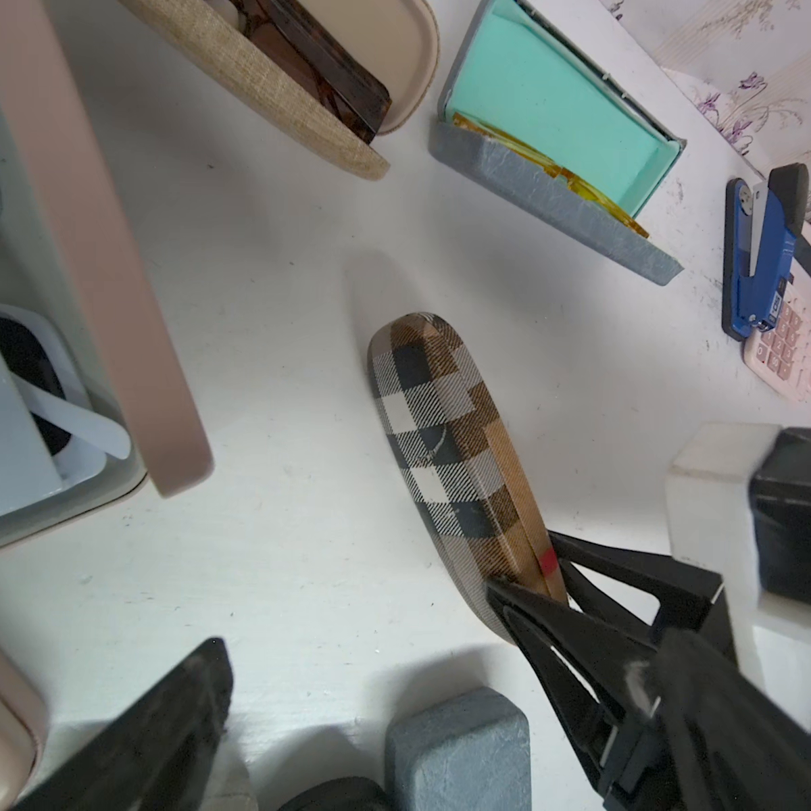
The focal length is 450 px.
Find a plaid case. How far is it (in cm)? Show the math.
Position in the image: (449, 440)
Opposite edges: (395, 320), (511, 580)
Size in the image = √((511 - 395)² + (580 - 320)²) = 285 px
Real size ≈ 11.8 cm
Distance = focal length · real size / size in the image = 450 · 11.8 / 285 = 18.6 cm
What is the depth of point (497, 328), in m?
0.273
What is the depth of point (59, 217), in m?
0.104
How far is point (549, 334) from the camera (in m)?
0.297
